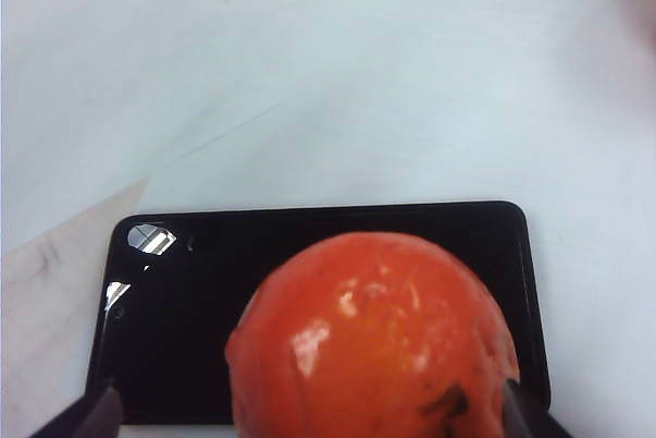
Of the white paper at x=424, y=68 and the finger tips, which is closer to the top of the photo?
the white paper at x=424, y=68

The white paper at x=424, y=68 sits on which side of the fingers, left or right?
right

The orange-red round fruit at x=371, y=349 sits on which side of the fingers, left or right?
right

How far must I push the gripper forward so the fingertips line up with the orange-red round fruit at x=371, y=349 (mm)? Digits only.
14

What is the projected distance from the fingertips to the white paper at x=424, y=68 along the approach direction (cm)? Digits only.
16.6

